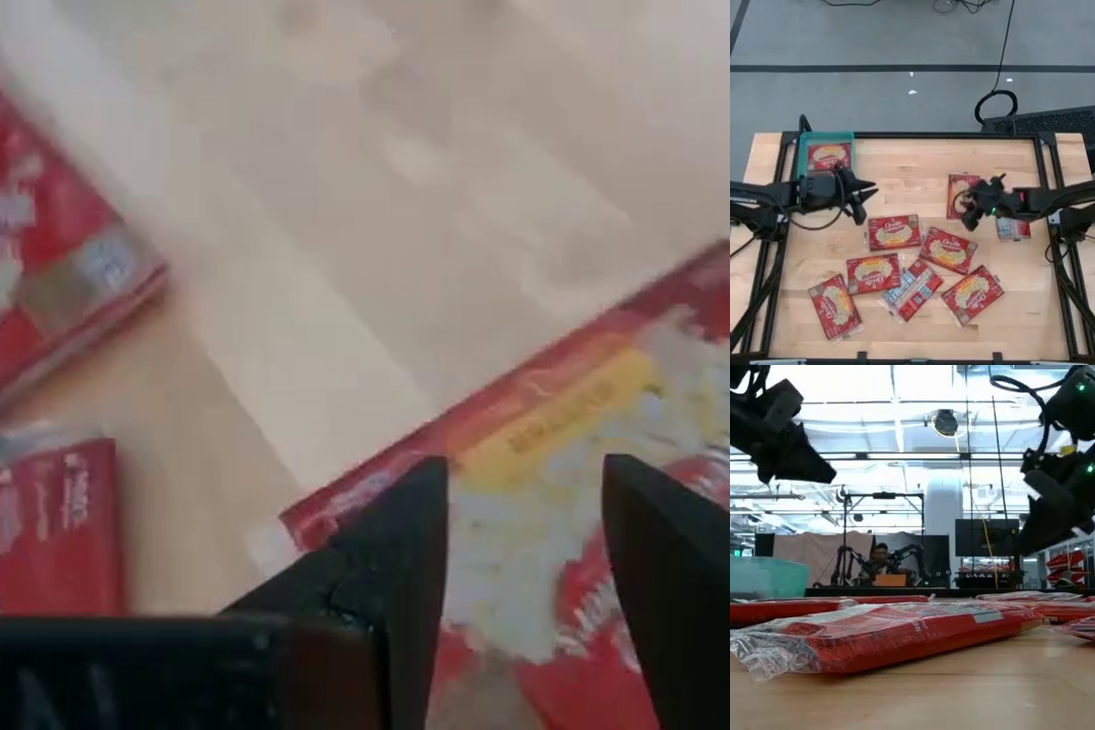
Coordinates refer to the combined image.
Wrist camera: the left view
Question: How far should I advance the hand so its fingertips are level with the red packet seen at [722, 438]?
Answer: Estimated 58 mm.

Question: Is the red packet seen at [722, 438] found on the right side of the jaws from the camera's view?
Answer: yes

